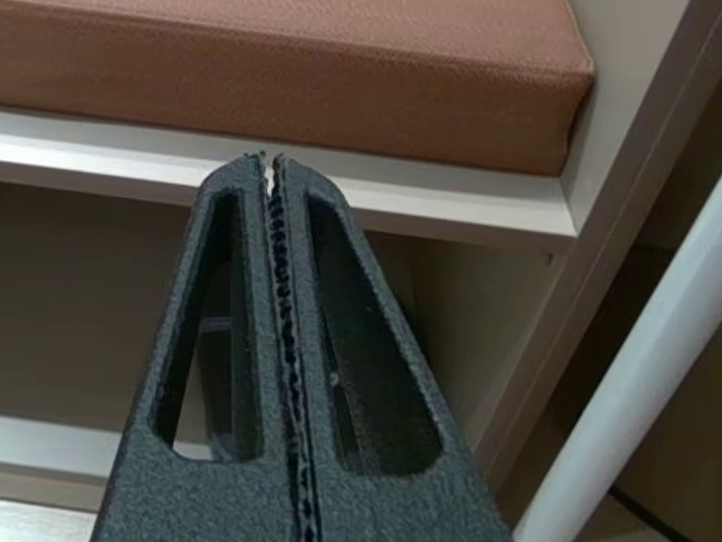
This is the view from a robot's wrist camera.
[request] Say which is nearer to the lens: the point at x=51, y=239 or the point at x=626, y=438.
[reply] point at x=626, y=438
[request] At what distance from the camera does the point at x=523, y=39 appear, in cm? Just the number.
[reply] 62.4
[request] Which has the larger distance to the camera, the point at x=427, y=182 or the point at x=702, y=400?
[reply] point at x=702, y=400
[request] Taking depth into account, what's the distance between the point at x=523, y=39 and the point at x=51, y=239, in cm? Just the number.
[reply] 59.5
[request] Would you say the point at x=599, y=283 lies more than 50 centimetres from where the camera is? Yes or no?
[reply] Yes
